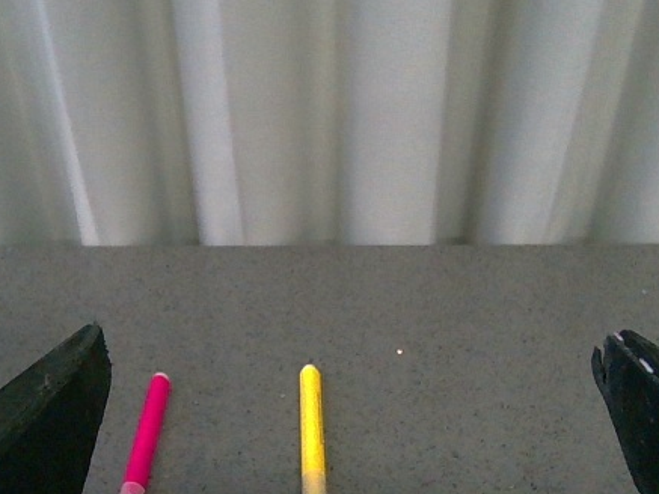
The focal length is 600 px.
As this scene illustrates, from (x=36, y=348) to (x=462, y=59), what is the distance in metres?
0.464

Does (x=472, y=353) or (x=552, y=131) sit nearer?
(x=472, y=353)

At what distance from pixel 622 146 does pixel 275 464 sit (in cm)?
49.7

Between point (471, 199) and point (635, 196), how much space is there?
0.173 m

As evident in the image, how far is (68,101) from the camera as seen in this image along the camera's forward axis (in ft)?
1.761

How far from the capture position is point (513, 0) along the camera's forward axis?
55.2cm

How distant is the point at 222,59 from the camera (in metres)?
0.516

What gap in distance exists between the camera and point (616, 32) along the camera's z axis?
0.555 meters

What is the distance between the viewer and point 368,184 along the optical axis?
625 mm

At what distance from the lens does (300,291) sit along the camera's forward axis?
1.882ft

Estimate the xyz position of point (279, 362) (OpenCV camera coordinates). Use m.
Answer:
(-0.041, 0.093, 0.492)

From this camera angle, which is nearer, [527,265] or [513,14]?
[513,14]

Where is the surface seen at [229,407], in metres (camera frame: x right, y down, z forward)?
(-0.075, 0.119, 0.451)

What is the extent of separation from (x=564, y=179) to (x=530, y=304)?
143mm

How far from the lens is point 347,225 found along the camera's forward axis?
67.1cm

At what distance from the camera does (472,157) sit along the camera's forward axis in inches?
25.86

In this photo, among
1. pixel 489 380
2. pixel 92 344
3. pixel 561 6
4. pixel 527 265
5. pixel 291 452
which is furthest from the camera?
pixel 527 265

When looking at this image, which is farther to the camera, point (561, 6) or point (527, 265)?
point (527, 265)

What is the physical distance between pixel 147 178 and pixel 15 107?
0.501ft

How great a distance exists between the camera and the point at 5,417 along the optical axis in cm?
7.4

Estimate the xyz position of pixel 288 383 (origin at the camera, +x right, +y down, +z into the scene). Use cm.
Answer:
(-3.2, 10.6, 47.3)

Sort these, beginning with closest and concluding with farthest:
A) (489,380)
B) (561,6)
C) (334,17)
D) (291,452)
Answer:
1. (291,452)
2. (489,380)
3. (561,6)
4. (334,17)

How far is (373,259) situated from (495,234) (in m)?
0.151
